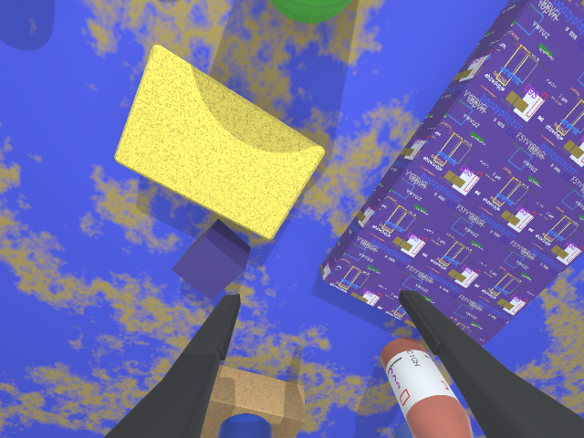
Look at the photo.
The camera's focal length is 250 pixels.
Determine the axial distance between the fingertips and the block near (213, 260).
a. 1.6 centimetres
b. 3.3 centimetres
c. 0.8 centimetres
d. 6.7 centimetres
d.
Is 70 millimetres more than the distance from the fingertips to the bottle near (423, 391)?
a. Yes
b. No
b.
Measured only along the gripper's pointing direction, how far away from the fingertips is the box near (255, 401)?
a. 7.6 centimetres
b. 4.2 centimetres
a.
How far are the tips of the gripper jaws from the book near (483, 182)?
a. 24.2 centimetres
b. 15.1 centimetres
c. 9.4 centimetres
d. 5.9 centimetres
b.
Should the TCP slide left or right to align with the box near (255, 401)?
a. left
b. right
a.
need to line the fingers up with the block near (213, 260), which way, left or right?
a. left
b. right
a.
